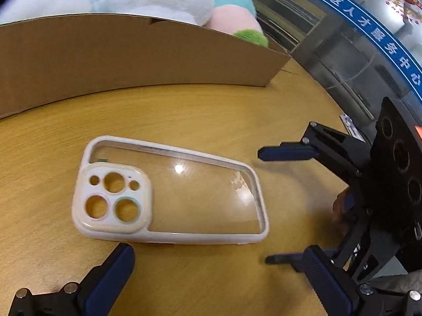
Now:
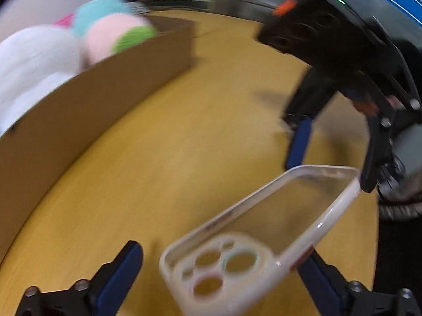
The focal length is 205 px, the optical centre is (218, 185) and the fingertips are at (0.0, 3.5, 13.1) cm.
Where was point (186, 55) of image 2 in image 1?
[269, 77]
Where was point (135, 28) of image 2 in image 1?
[258, 32]
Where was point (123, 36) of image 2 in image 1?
[248, 31]
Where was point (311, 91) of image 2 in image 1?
[341, 151]
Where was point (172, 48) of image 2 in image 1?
[267, 65]
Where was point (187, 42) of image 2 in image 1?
[277, 68]
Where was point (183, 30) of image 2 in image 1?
[284, 57]
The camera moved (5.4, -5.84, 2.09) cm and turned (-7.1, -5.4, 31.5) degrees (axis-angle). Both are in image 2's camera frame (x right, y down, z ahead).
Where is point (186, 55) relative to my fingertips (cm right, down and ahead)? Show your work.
Same point in image 1: (269, 77)
Lens distortion: too large to triangulate
Estimated depth ≈ 22.9 cm
Right of the camera ≈ -4.2 cm
Down from the camera ≈ -17.2 cm
Offset = (right, down, depth) - fingertips = (-4.2, -17.2, 22.9) - (0.0, 3.5, 13.1) = (-4.2, -20.7, 9.8) cm
Would closing now pinch that exact spot? no
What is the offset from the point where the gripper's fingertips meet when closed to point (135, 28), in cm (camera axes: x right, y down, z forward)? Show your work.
Same point in image 1: (258, 32)
Lens distortion: too large to triangulate
Estimated depth ≈ 15.6 cm
Right of the camera ≈ -8.7 cm
Down from the camera ≈ -16.7 cm
Offset = (right, down, depth) - fingertips = (-8.7, -16.7, 15.6) - (0.0, 3.5, 13.1) = (-8.7, -20.2, 2.5) cm
Would closing now pinch that exact spot? no
